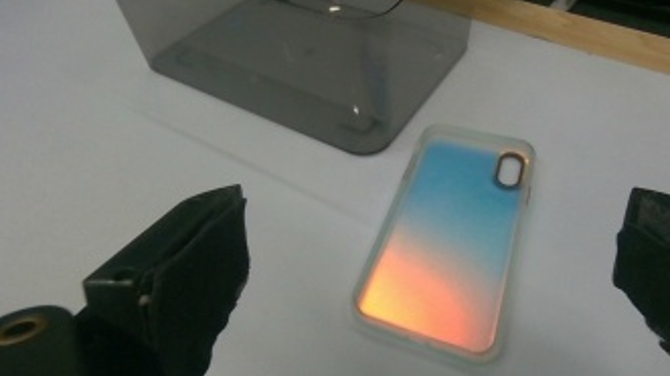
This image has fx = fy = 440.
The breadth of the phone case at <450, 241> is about 2.9 in.
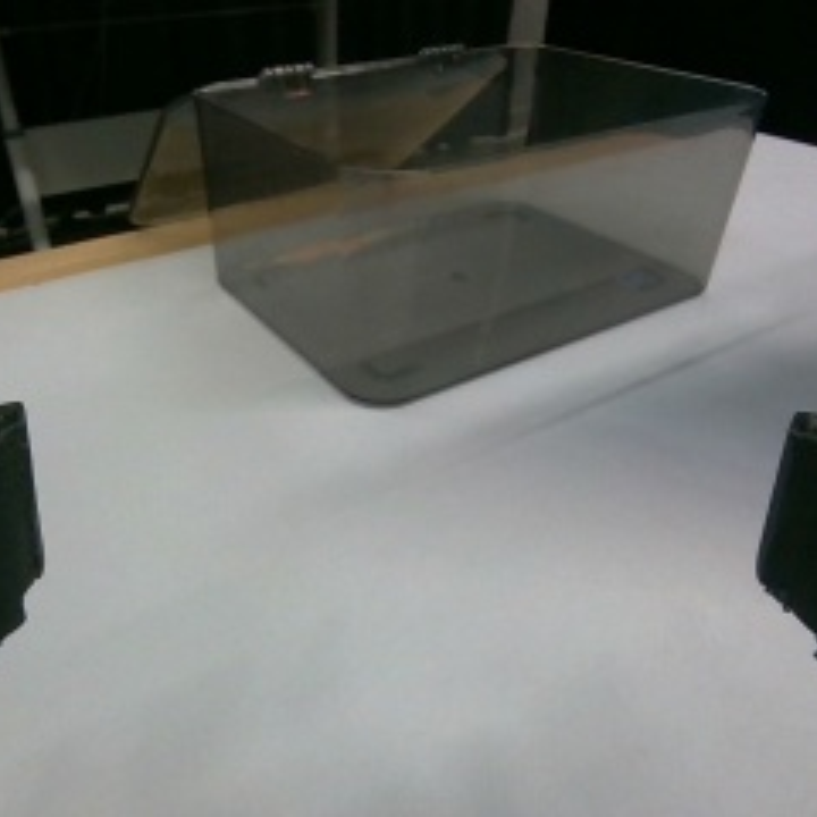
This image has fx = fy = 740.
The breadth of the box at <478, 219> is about 10.1 in.
